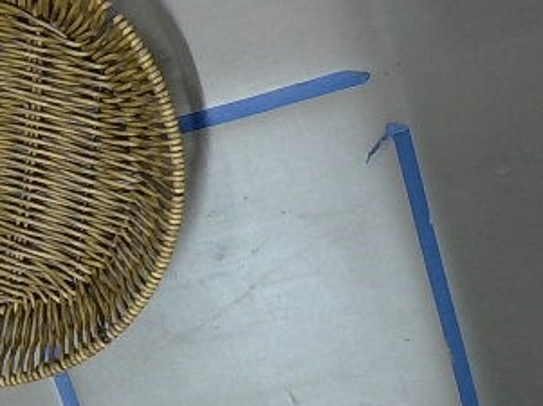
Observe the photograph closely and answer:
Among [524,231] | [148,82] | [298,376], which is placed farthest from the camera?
[298,376]

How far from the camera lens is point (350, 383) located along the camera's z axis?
0.498 meters

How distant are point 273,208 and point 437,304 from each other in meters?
0.111

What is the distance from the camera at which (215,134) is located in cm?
47.0

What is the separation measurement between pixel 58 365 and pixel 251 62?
20.0cm

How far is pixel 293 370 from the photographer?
499 mm

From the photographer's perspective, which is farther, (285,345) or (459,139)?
(285,345)

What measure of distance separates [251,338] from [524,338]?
160 mm

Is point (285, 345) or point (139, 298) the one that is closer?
point (139, 298)

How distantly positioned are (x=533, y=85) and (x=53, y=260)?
0.944 feet

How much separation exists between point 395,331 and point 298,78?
0.158 meters

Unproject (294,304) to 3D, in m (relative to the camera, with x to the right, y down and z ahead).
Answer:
(0.014, 0.059, 0.489)

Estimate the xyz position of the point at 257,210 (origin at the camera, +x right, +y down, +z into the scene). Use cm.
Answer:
(-0.8, 0.4, 47.8)

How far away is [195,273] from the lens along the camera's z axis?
49.0 cm

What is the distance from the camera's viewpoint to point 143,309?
19.61 inches

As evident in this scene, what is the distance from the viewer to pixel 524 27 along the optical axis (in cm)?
44.3

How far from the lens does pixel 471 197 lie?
0.466m

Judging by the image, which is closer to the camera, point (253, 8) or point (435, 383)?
point (253, 8)

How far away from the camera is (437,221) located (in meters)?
0.471

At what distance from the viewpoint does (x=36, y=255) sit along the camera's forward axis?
0.488 m

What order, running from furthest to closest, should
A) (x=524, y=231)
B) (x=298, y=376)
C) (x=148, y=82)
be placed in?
1. (x=298, y=376)
2. (x=524, y=231)
3. (x=148, y=82)

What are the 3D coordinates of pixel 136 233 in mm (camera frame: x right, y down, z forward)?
(-75, 17, 473)

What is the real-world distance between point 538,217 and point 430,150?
7.3cm
